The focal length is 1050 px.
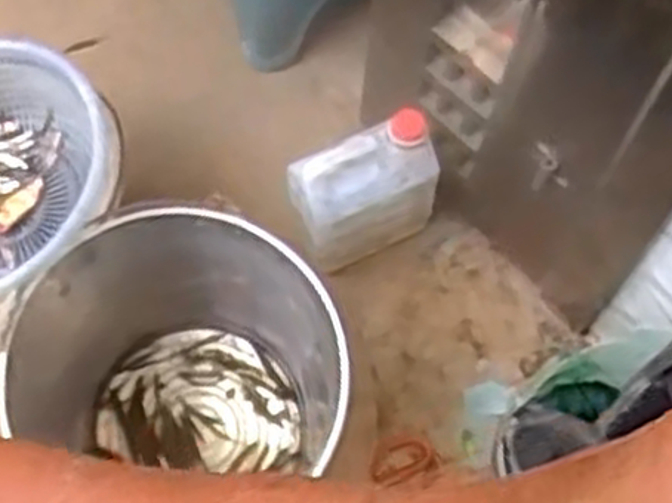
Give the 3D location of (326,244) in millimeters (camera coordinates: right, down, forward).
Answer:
(-12, -8, 1212)

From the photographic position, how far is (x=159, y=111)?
1443 millimetres

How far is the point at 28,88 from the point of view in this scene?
1.13 metres

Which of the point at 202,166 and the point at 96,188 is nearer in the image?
the point at 96,188

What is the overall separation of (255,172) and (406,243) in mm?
253

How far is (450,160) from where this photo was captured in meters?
1.26

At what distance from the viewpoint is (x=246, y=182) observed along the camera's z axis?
4.729 ft

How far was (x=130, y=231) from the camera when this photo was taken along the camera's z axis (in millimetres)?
1012

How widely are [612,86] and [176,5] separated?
0.71 metres

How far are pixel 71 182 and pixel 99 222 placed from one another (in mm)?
150

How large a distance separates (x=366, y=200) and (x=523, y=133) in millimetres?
185

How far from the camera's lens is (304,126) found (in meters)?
1.42

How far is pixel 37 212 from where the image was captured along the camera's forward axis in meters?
1.12

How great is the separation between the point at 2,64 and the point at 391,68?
1.654 ft

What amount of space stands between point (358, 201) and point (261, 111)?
12.78 inches

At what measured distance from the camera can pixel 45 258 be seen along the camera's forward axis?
99.6 cm

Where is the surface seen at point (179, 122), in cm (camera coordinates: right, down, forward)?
(-21.9, -18.1, 144.3)

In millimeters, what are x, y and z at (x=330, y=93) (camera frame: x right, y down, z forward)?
(-7, -213, 1406)

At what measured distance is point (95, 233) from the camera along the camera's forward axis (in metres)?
1.01
